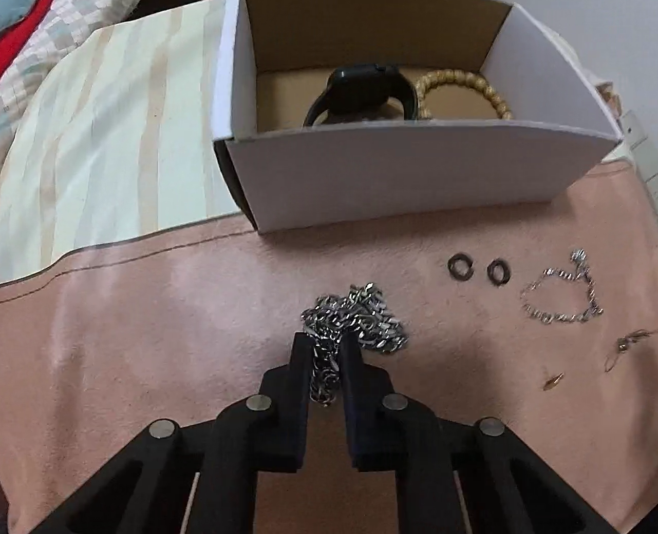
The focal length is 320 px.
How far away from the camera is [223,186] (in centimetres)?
14.9

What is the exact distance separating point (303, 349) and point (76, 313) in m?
0.123

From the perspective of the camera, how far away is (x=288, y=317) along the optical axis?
13.3cm

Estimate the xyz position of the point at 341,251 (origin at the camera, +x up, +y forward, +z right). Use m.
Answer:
(0.007, 0.143, 0.006)

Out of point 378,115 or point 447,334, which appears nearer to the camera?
point 447,334

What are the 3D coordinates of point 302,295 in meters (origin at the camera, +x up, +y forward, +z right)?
(-0.013, 0.136, -0.011)

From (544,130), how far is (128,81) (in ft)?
0.832

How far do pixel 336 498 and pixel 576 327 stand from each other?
0.512 ft

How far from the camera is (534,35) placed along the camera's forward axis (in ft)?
0.394

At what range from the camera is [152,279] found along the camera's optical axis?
0.133 meters

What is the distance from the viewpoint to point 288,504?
0.109m

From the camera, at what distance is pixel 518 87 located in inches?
6.13

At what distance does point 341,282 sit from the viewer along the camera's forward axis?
0.455 ft

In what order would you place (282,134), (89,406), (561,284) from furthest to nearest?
(561,284), (89,406), (282,134)

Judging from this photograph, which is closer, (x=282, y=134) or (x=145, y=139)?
(x=282, y=134)

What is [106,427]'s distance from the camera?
0.110 meters

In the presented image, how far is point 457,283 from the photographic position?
0.142m

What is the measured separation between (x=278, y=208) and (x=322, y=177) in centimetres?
2.6

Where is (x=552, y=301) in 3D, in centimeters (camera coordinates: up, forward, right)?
(-2.0, 14.1, 12.4)

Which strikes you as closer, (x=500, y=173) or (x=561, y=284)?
(x=500, y=173)

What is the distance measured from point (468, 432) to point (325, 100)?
15.5 cm

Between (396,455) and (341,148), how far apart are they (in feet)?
0.279

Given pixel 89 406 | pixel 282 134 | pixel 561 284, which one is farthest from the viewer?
pixel 561 284
